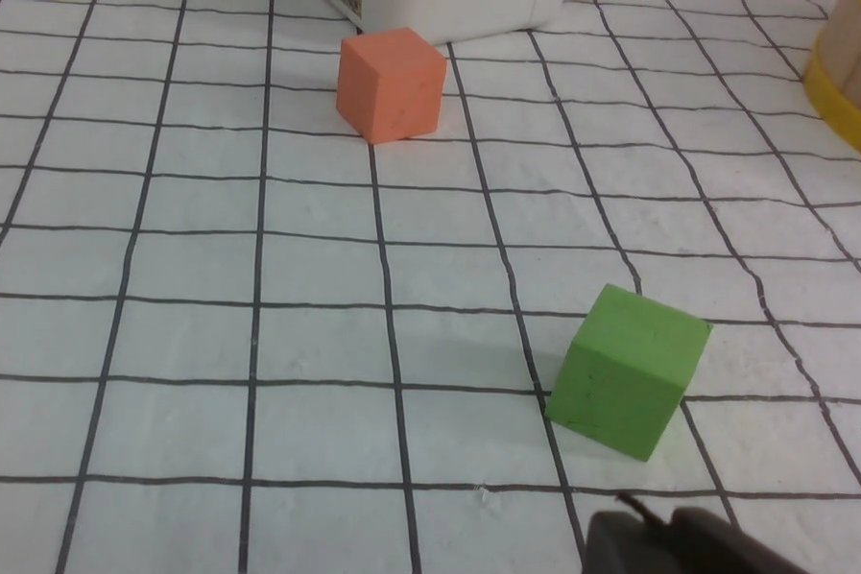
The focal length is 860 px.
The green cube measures 1.4 inches across.
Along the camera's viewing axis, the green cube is 9.9 inches out.
